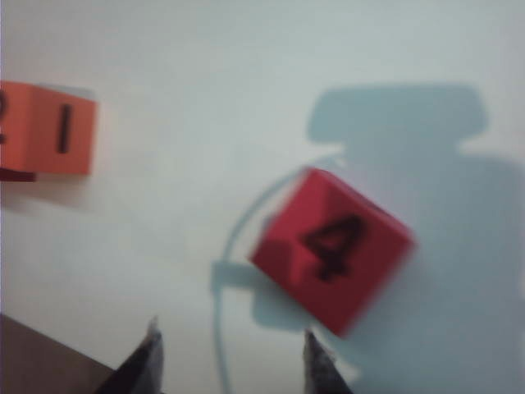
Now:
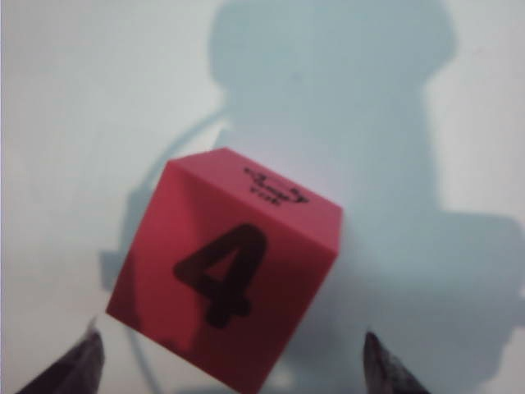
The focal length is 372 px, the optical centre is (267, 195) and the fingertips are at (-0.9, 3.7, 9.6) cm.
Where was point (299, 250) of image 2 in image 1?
[385, 237]
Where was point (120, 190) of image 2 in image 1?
[246, 193]
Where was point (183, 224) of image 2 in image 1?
[315, 210]
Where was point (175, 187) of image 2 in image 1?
[315, 185]
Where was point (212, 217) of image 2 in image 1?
[335, 208]
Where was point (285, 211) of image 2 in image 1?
[379, 213]
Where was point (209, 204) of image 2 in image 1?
[334, 200]
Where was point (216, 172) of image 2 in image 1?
[337, 183]
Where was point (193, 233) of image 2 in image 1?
[320, 217]
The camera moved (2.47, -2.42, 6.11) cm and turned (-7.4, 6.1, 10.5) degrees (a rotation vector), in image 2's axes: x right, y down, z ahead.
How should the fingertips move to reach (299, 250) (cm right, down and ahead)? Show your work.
Match in image 1: (385, 237)
Lens distortion: small
With the camera's turn undone = (385, 237) rotated by (7.4, -6.1, -10.5) degrees = (344, 171)
Parallax in y = 171 - 250 = -79 px
Pixels from centre = 171 - 195 = -24 px
Depth = (focal length × move down - pixels from centre × move ahead) / parallax = (372 × (-2.42) - (-24) × 6.11) / (-79) = (-900.24 - (-146.64)) / (-79) = -753.6 / (-79) = 9.5 cm
Right of the camera = (x - centre x) × depth / focal length = (299 - 267) × 9.5 / 372 = 0.8 cm
Down from the camera = (y - centre y) × depth / focal length = (250 - 195) × 9.5 / 372 = 1.4 cm
Offset = (right, down, depth) - fingertips = (0.8, 1.4, 9.5) - (-0.9, 3.7, 9.6) = (1.7, -2.3, -0.1) cm
Between the fingers? no
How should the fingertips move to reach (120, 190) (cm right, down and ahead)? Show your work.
Match in image 1: (246, 193)
Lens distortion: small
With the camera's turn undone = (246, 193) rotated by (7.4, -6.1, -10.5) degrees = (201, 152)
Parallax in x = 201 - 120 = 81 px
Pixels from centre = 201 - 267 = -66 px
Depth = (focal length × move right - pixels from centre × move ahead) / parallax = (372 × 2.47 - (-66) × 6.11) / 81 = (918.84 - (-403.26)) / 81 = 1322.1 / 81 = 16.3 cm
Right of the camera = (x - centre x) × depth / focal length = (120 - 267) × 16.3 / 372 = -6.4 cm
Down from the camera = (y - centre y) × depth / focal length = (190 - 195) × 16.3 / 372 = -0.2 cm
Offset = (right, down, depth) - fingertips = (-6.4, -0.2, 16.3) - (-0.9, 3.7, 9.6) = (-5.5, -3.9, 6.7) cm
Between the fingers? no
